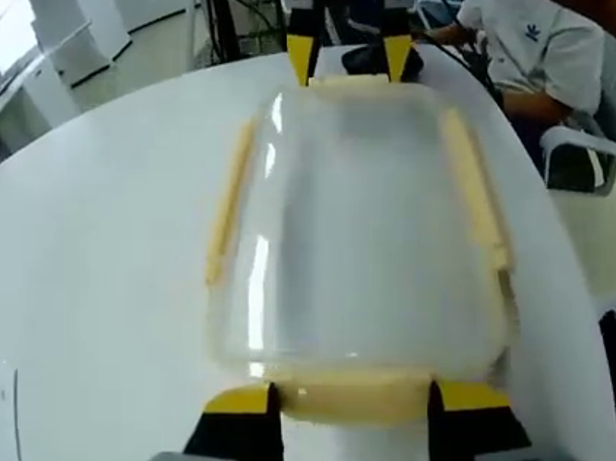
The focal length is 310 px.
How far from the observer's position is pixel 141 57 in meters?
2.565

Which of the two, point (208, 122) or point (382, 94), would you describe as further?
point (208, 122)

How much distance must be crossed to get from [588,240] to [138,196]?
4.927ft

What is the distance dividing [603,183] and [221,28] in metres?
1.095

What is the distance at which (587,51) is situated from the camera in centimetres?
35.6

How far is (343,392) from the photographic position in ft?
0.342

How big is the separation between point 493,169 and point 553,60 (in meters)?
0.519

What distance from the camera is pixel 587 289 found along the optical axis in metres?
0.166

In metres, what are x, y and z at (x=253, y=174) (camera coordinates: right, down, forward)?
(-0.035, -0.035, 0.191)

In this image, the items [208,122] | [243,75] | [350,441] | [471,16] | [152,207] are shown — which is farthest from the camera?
[471,16]

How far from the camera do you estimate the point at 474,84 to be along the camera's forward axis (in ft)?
1.026

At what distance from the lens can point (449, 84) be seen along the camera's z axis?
316 mm

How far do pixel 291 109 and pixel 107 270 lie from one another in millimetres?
221

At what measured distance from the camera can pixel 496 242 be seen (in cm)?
12.6

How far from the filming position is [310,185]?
0.664ft

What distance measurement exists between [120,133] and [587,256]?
1518mm

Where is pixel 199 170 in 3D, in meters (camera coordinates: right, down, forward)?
(-0.108, -0.059, 0.290)

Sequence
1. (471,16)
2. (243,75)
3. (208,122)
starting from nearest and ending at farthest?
(208,122), (243,75), (471,16)

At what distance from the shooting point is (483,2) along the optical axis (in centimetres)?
55.7

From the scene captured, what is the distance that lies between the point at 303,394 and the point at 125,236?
0.801 ft

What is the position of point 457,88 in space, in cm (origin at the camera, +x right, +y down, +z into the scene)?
(17.2, -17.3, 30.9)

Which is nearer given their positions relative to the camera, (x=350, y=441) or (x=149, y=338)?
(x=350, y=441)

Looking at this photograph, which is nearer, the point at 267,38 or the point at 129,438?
the point at 129,438
